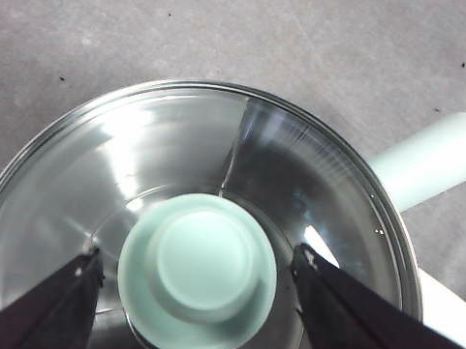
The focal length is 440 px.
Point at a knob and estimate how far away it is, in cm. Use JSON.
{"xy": [197, 272], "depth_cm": 11.5}
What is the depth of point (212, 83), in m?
0.18
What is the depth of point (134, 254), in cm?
13.3
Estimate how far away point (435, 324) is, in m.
0.23
